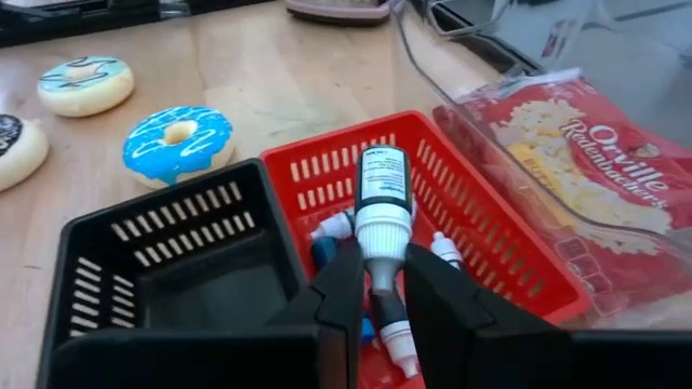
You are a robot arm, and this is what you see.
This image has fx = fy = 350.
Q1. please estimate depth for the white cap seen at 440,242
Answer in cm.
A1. 22.0 centimetres

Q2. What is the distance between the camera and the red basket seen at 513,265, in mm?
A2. 181 millimetres

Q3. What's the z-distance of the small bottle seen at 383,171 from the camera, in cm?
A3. 11.9 centimetres

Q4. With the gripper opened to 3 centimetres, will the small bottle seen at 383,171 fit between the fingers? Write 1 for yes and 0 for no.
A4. 1

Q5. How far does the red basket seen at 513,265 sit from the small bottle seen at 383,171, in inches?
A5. 4.2 inches

